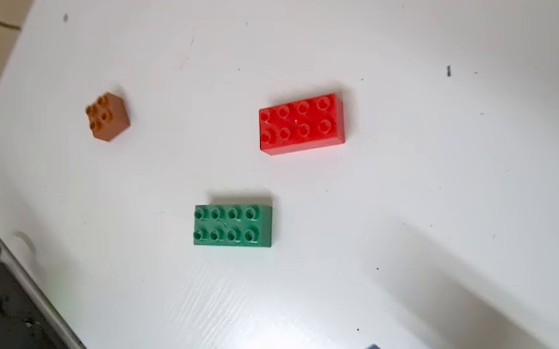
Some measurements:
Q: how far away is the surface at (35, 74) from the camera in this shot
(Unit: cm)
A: 48.6cm.
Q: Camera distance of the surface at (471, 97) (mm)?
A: 302mm.
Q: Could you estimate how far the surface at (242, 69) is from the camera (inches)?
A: 14.8in.
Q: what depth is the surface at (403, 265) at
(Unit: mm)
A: 299mm.
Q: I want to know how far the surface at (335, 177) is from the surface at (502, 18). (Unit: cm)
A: 14.4cm.
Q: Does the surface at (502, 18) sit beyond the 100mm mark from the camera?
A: Yes.
